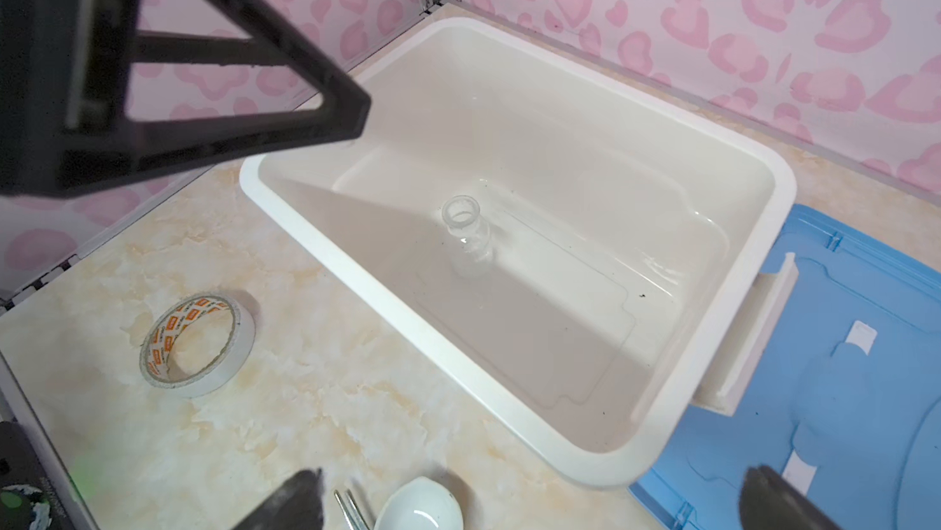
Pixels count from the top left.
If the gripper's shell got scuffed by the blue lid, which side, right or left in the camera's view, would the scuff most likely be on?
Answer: right
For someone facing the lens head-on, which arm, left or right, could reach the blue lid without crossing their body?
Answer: left
